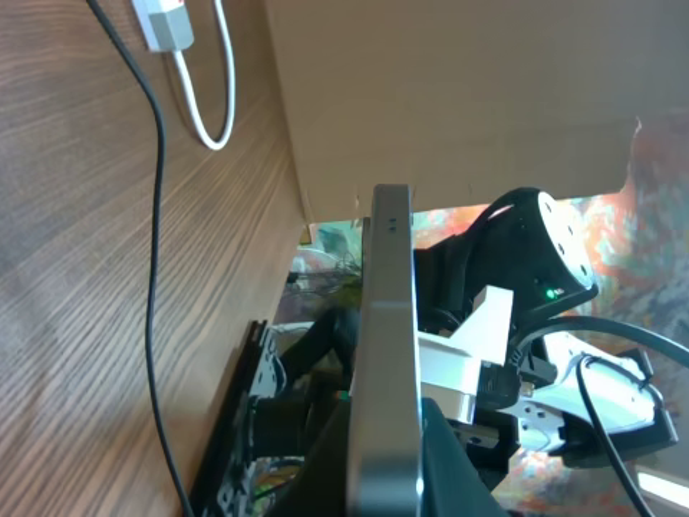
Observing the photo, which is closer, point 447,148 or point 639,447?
point 639,447

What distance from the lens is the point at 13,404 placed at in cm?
25.6

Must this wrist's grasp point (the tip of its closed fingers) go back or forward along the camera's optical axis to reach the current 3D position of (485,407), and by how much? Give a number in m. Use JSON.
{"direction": "forward", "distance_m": 0.064}

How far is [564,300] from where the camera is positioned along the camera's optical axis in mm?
226

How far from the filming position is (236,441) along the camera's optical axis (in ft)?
1.532

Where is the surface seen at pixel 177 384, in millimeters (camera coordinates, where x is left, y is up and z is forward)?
(145, -110, 419)

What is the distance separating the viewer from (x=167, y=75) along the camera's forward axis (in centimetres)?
43.7

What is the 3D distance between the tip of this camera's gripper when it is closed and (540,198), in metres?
0.178

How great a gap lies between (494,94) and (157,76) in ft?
1.945

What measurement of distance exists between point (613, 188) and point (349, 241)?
1735 mm

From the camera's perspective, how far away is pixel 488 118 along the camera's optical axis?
2.721 feet

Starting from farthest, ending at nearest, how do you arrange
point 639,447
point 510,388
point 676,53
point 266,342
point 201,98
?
point 676,53 → point 266,342 → point 201,98 → point 639,447 → point 510,388

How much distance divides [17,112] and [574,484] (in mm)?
4081

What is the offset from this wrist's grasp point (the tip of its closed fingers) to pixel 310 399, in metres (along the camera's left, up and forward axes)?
(0.042, -0.114, 0.396)

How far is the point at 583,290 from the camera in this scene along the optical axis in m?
0.221

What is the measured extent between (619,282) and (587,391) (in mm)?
2822

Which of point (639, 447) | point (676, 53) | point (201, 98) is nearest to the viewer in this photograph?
point (639, 447)

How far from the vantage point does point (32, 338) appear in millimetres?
270

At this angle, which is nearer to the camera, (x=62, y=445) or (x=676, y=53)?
(x=62, y=445)

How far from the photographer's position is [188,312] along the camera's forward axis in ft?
1.470

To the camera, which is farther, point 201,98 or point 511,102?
point 511,102

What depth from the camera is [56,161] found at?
297mm

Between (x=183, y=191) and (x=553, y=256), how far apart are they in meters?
0.351

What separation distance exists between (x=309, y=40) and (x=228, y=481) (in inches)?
26.46

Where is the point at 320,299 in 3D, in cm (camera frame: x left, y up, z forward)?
(12.1, -21.9, 251.6)

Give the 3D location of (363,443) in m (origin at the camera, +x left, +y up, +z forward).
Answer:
(-0.003, -0.025, 0.063)

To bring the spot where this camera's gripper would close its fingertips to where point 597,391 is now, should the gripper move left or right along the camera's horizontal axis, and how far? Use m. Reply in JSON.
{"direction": "right", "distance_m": 0.195}
